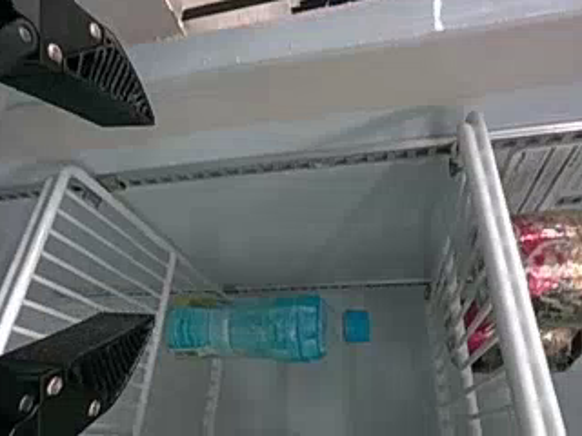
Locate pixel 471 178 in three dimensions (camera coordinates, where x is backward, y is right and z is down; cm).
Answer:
(-20.4, 9.4, -2.0)

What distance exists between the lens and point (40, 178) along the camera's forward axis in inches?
12.40

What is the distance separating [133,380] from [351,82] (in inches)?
12.21

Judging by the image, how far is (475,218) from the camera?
0.20 meters

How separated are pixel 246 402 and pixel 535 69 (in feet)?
1.59

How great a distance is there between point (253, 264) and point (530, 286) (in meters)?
0.32

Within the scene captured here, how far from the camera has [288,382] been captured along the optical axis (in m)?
0.52

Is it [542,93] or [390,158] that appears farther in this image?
[390,158]

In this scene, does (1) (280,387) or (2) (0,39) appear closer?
(2) (0,39)

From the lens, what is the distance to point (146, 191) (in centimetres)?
33.2

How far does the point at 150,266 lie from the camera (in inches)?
15.95

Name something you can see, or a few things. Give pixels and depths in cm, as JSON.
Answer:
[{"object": "blue bottle", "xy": [264, 329], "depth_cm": 37.0}, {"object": "blue cap", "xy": [357, 326], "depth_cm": 36.7}]

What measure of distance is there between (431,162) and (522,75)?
83 mm

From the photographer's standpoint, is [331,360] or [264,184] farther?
[331,360]

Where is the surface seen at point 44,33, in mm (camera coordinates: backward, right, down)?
(-116, -73, -55)

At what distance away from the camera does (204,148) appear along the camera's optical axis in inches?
11.08

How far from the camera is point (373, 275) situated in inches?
19.64

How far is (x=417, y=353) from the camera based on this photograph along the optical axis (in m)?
0.50
